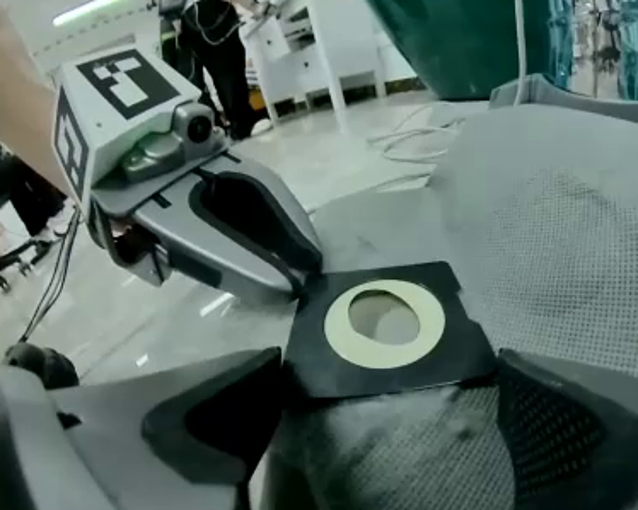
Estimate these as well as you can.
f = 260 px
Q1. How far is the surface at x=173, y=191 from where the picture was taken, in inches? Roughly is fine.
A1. 6 inches

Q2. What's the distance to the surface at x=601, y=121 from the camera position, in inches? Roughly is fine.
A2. 4 inches

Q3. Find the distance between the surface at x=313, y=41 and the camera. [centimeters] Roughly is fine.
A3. 125 centimeters

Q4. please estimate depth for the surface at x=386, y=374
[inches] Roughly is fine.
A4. 4 inches

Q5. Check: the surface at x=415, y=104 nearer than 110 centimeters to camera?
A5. yes

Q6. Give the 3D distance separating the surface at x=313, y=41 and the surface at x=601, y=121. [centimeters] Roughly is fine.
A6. 166 centimeters

